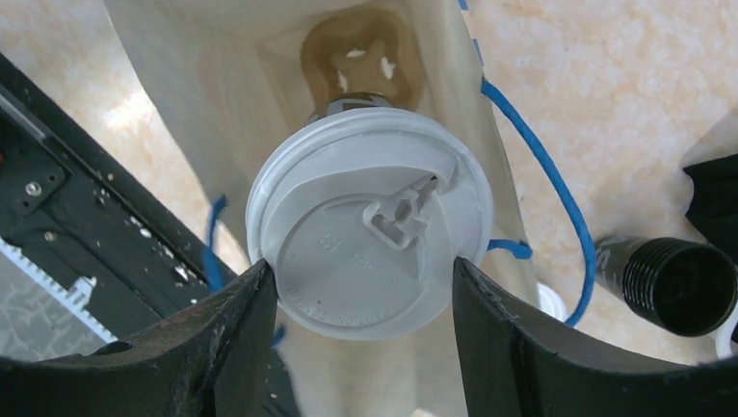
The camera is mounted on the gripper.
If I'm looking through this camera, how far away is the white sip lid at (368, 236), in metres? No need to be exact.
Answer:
0.14
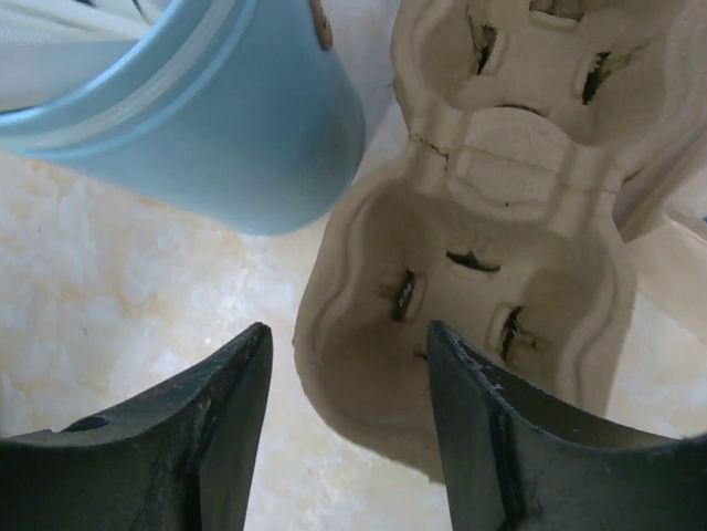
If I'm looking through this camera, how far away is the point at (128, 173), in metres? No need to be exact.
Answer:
0.14
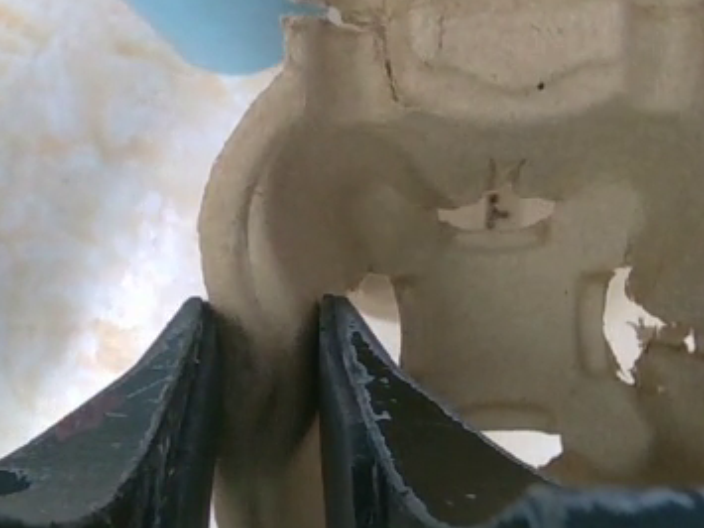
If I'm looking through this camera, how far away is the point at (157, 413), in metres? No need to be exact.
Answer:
0.09
